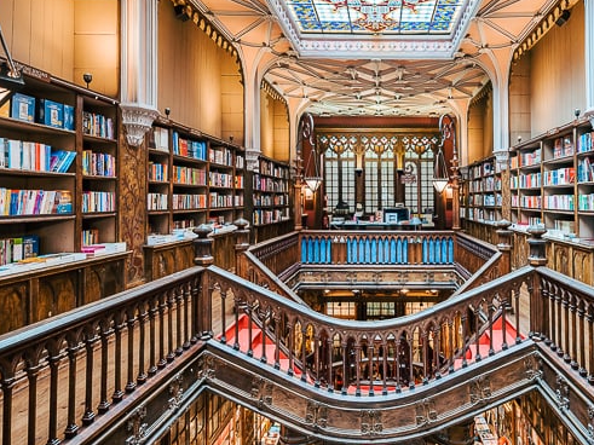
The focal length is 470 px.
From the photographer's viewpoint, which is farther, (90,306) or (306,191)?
(306,191)

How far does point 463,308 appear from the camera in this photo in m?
4.08

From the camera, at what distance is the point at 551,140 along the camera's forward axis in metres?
7.98

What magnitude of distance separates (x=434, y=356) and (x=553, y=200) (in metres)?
4.69

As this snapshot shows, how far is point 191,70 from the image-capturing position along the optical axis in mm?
8177

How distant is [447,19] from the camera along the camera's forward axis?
851 cm

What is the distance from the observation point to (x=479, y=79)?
11.5 metres

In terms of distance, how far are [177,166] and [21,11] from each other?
9.54 ft

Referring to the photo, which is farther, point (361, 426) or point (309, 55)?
point (309, 55)

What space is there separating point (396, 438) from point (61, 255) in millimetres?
3503

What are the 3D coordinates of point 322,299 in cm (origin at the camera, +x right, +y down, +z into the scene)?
(70, 209, 1276)

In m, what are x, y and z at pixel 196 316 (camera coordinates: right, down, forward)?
(-0.87, 0.82, 4.16)

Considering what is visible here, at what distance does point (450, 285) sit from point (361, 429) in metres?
5.80

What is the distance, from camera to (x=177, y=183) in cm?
674

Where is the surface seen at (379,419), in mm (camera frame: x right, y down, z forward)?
(757, 1801, 4256)

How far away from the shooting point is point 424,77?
37.0 feet

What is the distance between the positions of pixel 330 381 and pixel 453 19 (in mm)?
7072

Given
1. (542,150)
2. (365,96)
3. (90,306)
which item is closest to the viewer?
(90,306)

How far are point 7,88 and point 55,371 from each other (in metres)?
1.33

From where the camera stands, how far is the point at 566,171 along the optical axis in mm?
7011

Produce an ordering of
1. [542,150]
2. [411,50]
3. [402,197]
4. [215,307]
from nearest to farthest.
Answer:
[215,307], [542,150], [411,50], [402,197]

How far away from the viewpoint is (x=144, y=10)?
5.66 m
